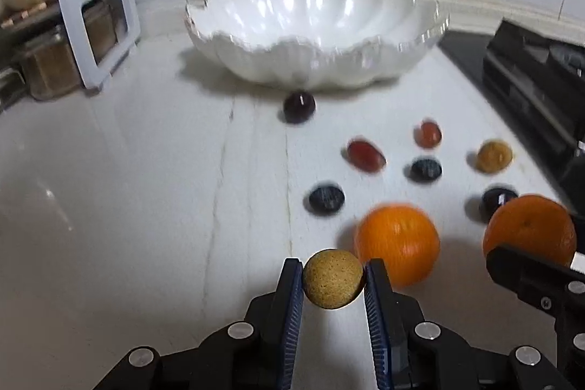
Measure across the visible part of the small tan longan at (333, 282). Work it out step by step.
Actual span ≈ 2.2 cm
Opposite edges: (333, 248), (333, 309)
Span in pixels = 309 − 248 = 61 px
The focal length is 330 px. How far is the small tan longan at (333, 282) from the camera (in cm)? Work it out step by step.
Depth = focal length × actual span / span in pixels = 330 × 2.2 / 61 = 11.9 cm
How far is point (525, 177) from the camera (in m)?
0.24
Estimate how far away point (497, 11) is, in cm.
48.8
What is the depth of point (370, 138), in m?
0.27
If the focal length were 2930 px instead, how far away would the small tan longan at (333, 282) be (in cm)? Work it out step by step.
Depth = focal length × actual span / span in pixels = 2930 × 2.2 / 61 = 105.7 cm
